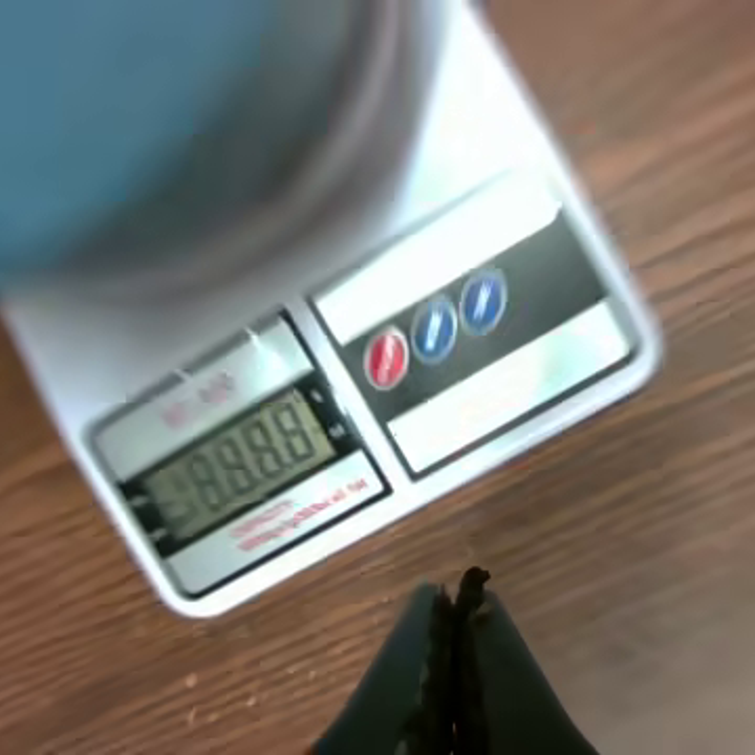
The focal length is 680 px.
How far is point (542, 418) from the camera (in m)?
0.17
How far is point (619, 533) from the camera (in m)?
0.19
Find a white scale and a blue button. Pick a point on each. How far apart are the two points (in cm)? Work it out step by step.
White scale: at (296, 395), depth ≈ 18.0 cm
Blue button: at (487, 286), depth ≈ 17.3 cm
Gap across the image ≈ 5.7 cm
Depth gap = 18.0 − 17.3 = 0.7 cm
Distance = √(gap across the image² + depth gap²) = √(5.7² + 0.7²) = 5.7 cm
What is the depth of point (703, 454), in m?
0.18
